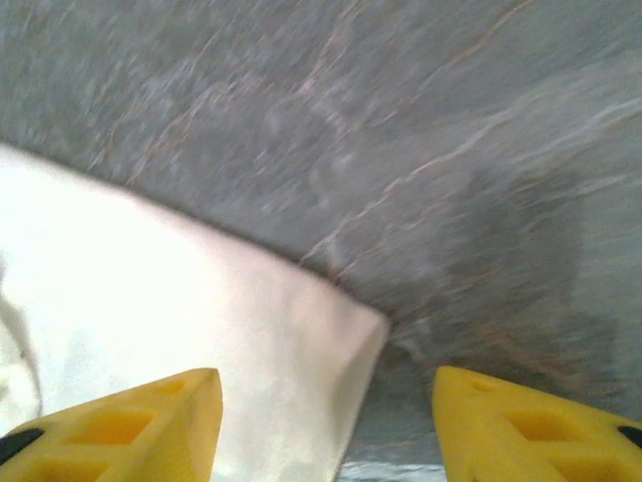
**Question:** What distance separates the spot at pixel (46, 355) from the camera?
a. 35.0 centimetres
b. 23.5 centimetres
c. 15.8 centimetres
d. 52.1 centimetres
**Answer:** c.

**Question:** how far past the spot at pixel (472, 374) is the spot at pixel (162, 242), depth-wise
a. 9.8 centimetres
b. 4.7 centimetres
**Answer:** b.

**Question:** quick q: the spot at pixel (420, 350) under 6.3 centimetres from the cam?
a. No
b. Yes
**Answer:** a.

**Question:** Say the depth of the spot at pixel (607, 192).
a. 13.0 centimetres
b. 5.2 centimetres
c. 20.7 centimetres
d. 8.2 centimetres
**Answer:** d.

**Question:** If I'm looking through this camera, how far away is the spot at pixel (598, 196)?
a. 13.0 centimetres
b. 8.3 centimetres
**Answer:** b.

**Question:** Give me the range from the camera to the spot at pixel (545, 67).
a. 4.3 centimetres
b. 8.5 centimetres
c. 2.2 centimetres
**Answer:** b.

